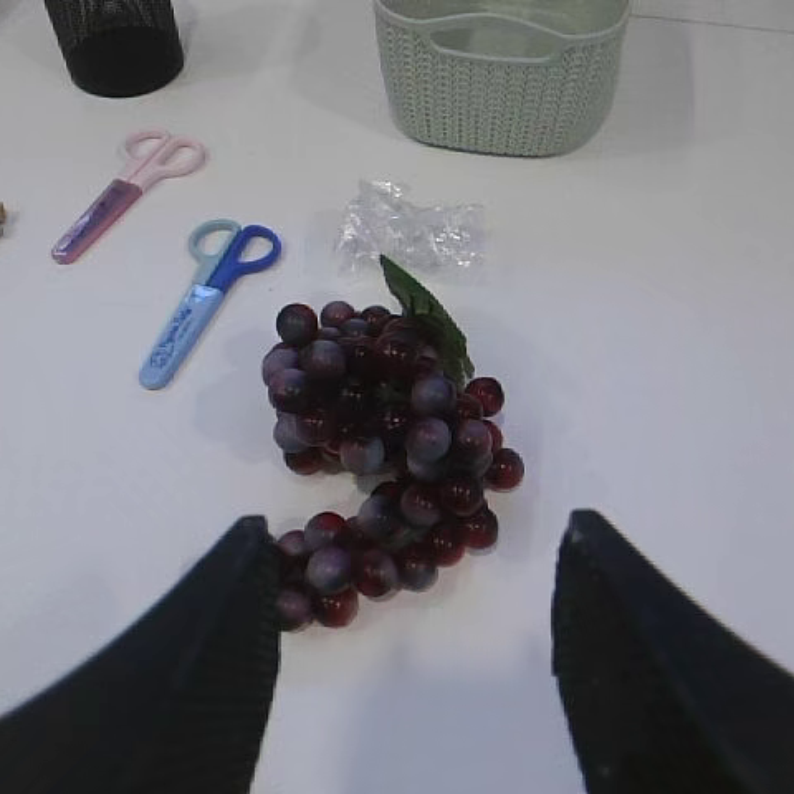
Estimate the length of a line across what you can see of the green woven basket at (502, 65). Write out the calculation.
True size ≈ 14.2 cm
Opposite edges: (384, 78), (617, 78)
Apparent size = 617 − 384 = 233 px
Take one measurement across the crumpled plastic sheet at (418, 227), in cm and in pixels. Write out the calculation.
True size ≈ 8.4 cm
Opposite edges: (343, 221), (481, 233)
Apparent size = √((481 − 343)² + (233 − 221)²) = 139 px
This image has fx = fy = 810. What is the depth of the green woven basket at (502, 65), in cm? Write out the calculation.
Depth = focal length × true size / apparent size = 810 × 14.2 / 233 = 49.4 cm
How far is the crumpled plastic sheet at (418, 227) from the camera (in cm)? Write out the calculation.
Depth = focal length × true size / apparent size = 810 × 8.4 / 139 = 48.9 cm
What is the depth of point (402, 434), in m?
0.335
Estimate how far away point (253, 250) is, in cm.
47.5
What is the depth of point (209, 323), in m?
0.440
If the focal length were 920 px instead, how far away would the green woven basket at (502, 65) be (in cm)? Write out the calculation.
Depth = focal length × true size / apparent size = 920 × 14.2 / 233 = 56.1 cm
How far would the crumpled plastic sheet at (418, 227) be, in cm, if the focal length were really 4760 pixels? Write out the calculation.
Depth = focal length × true size / apparent size = 4760 × 8.4 / 139 = 287.7 cm
